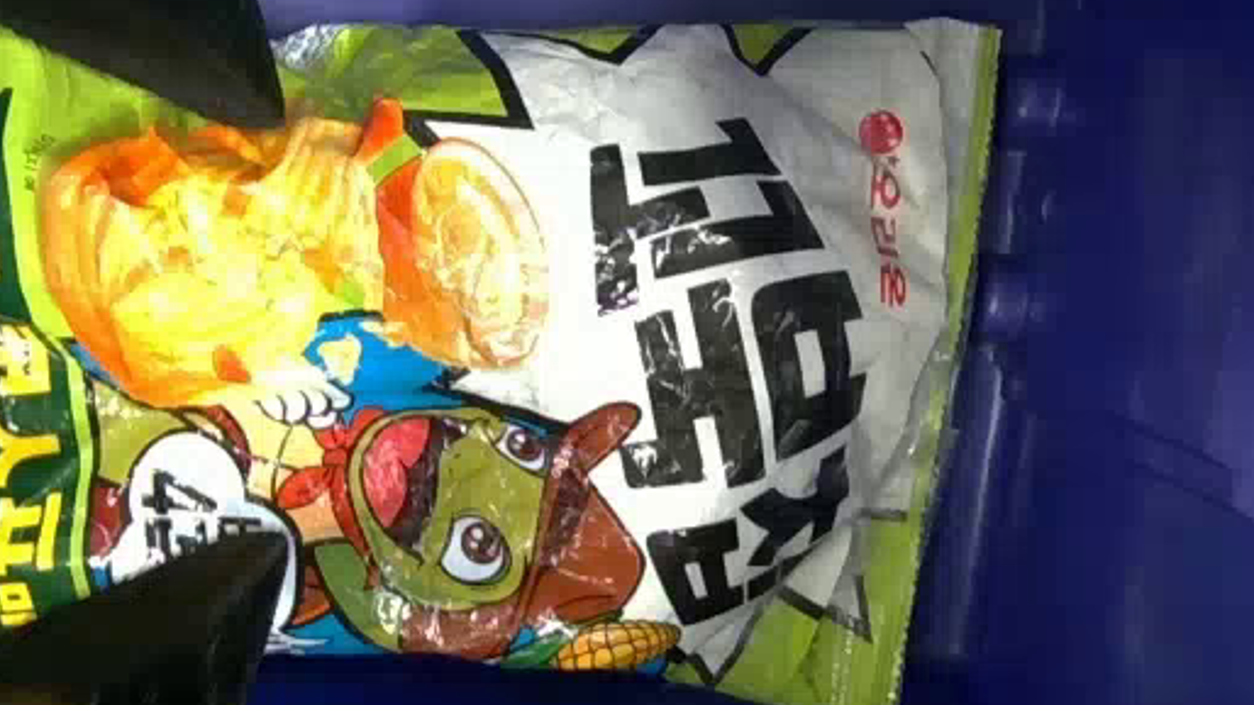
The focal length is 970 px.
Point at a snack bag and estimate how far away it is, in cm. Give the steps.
Pixel: (564, 330)
Endpoints: (413, 651), (451, 30)
Size in the image = sqrt((451 - 413)^2 + (651 - 30)^2) = 622 px
True size ≈ 13.1 cm
Distance from the camera = focal length * true size / size in the image = 970 * 13.1 / 622 = 20.4 cm
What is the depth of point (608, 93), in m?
0.197
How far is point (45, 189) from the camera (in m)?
0.180
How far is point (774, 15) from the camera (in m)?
0.236
